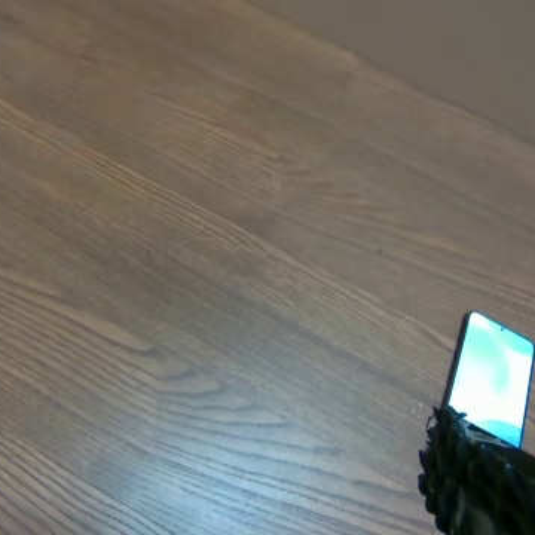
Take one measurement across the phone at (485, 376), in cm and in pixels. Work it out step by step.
Real size ≈ 8.0 cm
Edge pixels: (452, 369), (529, 387)
Apparent size = sqrt((529 - 452)^2 + (387 - 369)^2) = 79 px
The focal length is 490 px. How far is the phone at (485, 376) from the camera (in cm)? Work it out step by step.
Distance from the camera = focal length * real size / apparent size = 490 * 8.0 / 79 = 49.6 cm
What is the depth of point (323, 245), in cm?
52.2
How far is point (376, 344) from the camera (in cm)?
47.5
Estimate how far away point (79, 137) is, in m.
0.531
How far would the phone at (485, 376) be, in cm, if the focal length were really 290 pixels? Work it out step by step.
Distance from the camera = focal length * real size / apparent size = 290 * 8.0 / 79 = 29.4 cm
